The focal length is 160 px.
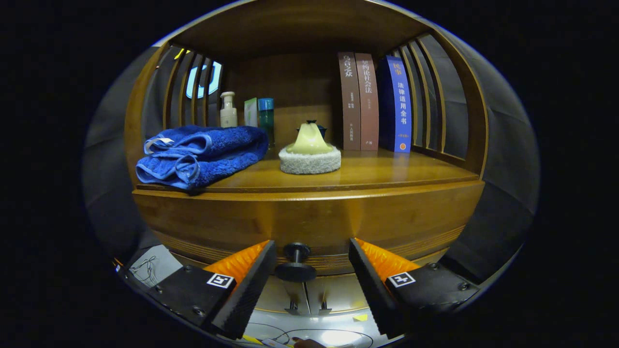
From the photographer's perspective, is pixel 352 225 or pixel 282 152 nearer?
pixel 352 225

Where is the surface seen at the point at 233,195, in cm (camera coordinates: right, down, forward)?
(-7.0, 1.5, 12.7)

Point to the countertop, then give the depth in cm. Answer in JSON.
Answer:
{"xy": [387, 171], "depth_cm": 16.7}

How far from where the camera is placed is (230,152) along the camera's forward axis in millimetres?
178

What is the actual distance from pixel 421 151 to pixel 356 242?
0.296m

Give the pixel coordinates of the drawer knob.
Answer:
[296,263]

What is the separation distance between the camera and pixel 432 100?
0.702 feet

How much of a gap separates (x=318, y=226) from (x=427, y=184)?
0.122 metres

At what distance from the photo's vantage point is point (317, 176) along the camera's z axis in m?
0.159

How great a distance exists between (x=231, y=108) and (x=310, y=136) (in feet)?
0.946

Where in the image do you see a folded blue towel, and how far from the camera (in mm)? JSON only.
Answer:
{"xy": [200, 154], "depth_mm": 137}

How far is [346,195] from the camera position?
0.405 ft

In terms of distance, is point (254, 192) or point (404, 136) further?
point (404, 136)

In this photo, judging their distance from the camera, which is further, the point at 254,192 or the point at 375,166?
the point at 375,166

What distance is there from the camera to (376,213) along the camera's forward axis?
0.125 m

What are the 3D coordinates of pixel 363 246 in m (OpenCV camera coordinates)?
(0.043, 0.064, 0.118)

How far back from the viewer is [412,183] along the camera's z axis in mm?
134

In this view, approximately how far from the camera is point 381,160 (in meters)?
0.227

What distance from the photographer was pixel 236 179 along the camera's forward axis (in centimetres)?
15.7

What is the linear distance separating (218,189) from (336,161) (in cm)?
12.8
